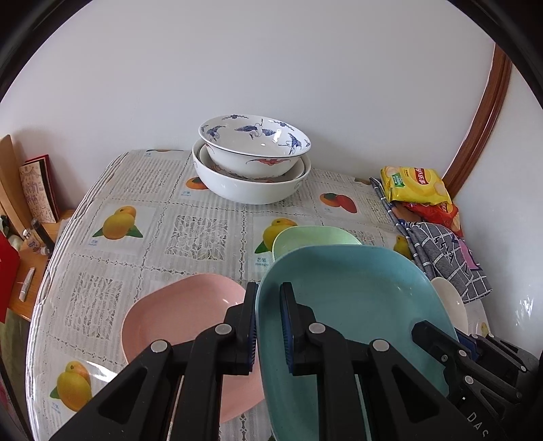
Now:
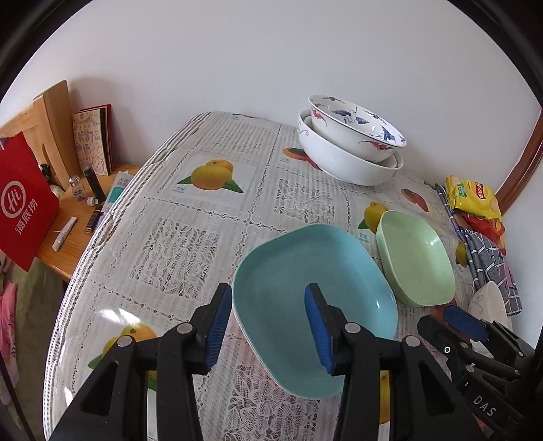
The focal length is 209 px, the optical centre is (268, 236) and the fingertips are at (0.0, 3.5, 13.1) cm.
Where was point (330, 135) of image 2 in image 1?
[220, 162]
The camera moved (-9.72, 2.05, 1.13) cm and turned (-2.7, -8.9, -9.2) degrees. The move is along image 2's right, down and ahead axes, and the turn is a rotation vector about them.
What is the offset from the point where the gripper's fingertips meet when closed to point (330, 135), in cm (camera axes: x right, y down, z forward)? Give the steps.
Same point in image 1: (220, 162)
Lens distortion: too large to triangulate
Estimated depth ≈ 26.8 cm
Right of the camera ≈ 9.0 cm
Down from the camera ≈ -14.6 cm
From the fingertips = (right, down, depth) − fingertips = (9.0, -14.6, 26.8) − (0.0, 3.5, 13.1) = (9.0, -18.1, 13.7) cm
Between the fingers? no
